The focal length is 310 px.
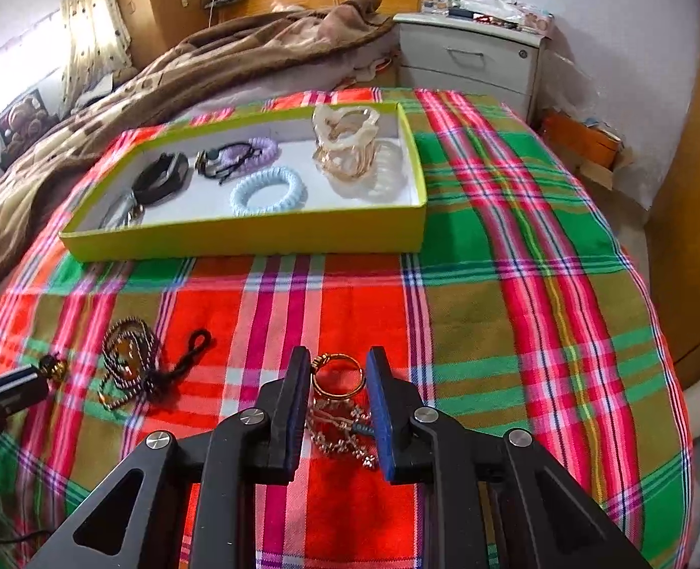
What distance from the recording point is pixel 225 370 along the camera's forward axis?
13.6 cm

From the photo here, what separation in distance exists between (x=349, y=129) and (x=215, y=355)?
0.176 m

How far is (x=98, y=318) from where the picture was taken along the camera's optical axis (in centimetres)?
15.7

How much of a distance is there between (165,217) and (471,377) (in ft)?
0.770

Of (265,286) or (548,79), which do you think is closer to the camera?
(265,286)

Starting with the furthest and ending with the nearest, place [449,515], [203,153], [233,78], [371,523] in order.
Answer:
1. [233,78]
2. [203,153]
3. [371,523]
4. [449,515]

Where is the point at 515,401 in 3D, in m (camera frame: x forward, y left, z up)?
(0.118, -0.074, -0.052)

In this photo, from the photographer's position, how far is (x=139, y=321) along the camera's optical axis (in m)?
0.150

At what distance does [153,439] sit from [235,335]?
87 millimetres

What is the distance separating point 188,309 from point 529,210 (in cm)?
22.7

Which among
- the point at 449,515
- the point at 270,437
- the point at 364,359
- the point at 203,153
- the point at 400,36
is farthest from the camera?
the point at 400,36

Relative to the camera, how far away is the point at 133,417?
118 millimetres

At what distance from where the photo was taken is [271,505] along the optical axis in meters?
0.099

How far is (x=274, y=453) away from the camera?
68mm

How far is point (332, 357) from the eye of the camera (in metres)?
0.138

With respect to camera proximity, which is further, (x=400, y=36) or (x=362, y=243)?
(x=400, y=36)

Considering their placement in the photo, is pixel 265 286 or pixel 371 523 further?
pixel 265 286

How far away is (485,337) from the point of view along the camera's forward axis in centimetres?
13.7

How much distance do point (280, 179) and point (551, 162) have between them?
0.779ft

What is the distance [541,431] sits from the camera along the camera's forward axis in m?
0.107

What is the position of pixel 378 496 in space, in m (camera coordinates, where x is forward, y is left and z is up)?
(0.100, -0.012, -0.082)

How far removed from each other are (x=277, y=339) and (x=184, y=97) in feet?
1.912

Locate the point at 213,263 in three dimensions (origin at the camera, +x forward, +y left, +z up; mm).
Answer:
(177, 83, 13)
